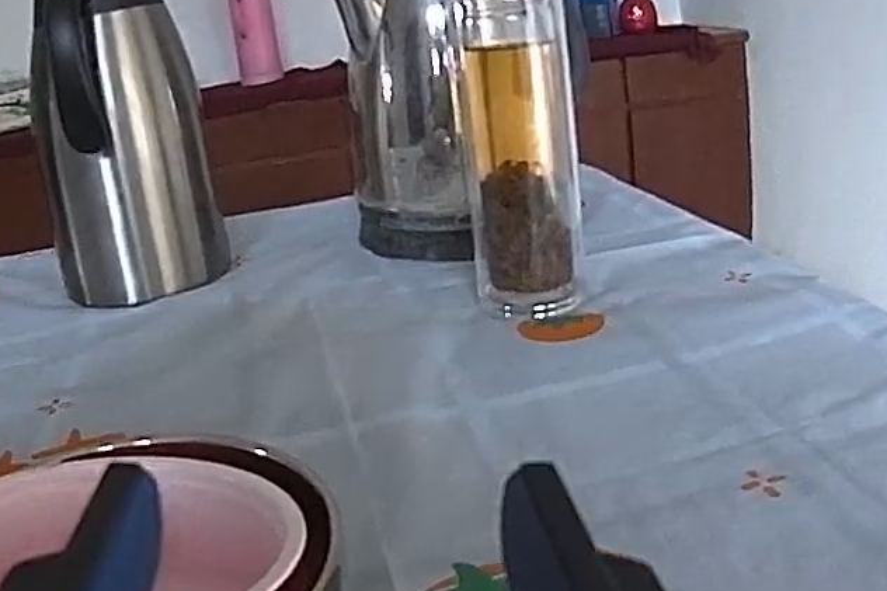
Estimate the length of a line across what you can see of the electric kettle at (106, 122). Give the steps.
True span ≈ 12.5 cm
Opposite edges: (33, 137), (198, 104)
Span in pixels = sqrt((198 - 33)^2 + (137 - 104)^2) = 168 px
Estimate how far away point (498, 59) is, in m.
0.451
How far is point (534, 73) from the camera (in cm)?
44.7
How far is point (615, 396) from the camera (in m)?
0.381
